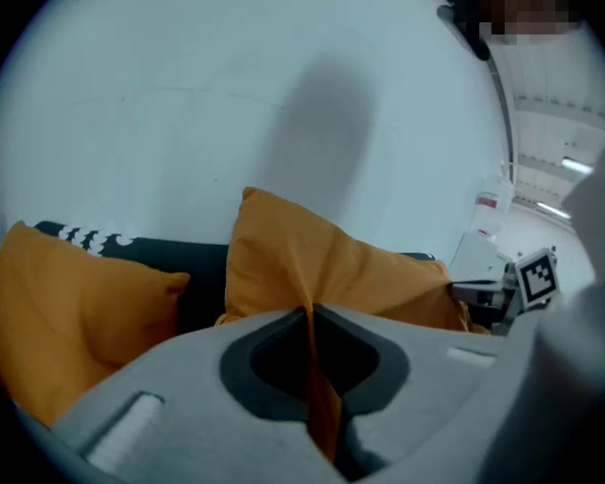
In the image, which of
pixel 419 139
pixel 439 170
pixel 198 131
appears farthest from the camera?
pixel 439 170

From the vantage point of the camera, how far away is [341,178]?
0.327m

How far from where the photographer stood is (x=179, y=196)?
0.765 ft

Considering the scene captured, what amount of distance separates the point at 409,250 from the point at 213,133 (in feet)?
2.408

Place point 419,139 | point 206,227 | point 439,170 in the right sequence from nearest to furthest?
1. point 206,227
2. point 419,139
3. point 439,170

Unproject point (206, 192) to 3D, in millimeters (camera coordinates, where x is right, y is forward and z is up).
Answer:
(-178, 249, 89)

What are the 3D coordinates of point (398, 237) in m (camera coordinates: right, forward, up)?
(0.347, 0.493, 0.012)

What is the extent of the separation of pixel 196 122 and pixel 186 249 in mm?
230

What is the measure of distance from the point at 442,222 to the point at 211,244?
93.6 centimetres

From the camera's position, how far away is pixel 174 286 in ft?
0.684

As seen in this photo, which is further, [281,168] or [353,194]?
[353,194]

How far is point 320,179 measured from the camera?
313 mm

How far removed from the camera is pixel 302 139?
0.265m

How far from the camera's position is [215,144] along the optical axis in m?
0.220

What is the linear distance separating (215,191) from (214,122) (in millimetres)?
124

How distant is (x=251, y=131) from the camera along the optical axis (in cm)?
23.1

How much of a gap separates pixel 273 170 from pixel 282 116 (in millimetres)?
107

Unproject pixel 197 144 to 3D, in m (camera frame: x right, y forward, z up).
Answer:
(-0.185, 0.208, 0.166)

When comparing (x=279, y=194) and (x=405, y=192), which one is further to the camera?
(x=405, y=192)

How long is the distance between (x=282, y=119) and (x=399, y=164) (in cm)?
34.8

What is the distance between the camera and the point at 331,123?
266 millimetres

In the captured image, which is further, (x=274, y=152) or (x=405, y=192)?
(x=405, y=192)

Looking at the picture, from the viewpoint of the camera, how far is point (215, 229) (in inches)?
11.06
